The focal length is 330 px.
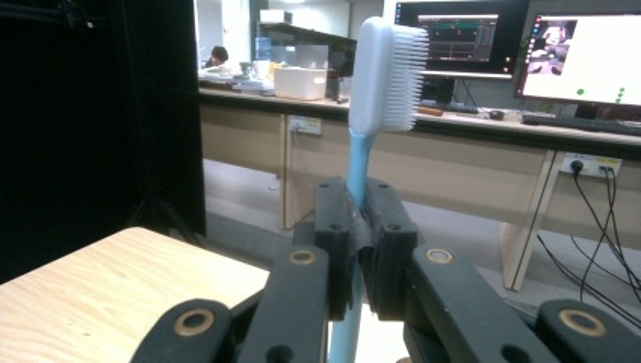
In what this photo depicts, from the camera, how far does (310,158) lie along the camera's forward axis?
1650 mm

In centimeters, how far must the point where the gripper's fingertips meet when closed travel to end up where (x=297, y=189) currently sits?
164.8

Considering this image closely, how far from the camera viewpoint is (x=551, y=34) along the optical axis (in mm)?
1317

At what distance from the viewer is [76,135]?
3.949ft

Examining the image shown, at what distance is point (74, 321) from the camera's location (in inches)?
15.51

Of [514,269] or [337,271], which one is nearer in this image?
[337,271]

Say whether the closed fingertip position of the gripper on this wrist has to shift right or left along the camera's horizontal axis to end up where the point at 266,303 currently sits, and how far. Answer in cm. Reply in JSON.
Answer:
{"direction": "left", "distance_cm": 1.8}

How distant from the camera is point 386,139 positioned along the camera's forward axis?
1.463 meters

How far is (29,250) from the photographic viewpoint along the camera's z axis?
114.3cm

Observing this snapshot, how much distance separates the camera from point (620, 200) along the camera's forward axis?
1163 millimetres

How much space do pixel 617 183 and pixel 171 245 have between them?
1.434m

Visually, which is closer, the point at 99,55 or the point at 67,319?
the point at 67,319

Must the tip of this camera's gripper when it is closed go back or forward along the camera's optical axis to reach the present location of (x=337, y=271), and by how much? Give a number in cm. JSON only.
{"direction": "back", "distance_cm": 3.5}

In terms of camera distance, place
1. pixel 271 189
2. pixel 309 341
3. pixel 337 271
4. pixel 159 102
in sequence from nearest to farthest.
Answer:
pixel 309 341 < pixel 337 271 < pixel 159 102 < pixel 271 189

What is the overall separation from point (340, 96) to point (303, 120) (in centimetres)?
28.2

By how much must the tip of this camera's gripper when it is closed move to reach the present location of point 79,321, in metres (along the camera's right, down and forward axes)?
(-0.300, 0.163, 0.282)

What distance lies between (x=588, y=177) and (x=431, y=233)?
2.774ft

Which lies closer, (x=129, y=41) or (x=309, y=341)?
(x=309, y=341)

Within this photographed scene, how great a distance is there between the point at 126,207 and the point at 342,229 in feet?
5.240

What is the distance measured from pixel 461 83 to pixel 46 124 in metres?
1.853

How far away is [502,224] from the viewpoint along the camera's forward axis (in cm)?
185.2

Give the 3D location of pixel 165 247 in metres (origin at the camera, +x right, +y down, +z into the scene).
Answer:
(-0.259, 0.111, 0.548)

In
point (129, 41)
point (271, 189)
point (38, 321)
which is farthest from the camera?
point (271, 189)

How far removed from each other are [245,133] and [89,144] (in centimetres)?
69.8

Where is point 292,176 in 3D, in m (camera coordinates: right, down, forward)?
(-0.144, -0.026, 1.727)

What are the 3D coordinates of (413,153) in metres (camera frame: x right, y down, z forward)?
(0.407, -0.121, 1.433)

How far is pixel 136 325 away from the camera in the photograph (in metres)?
0.393
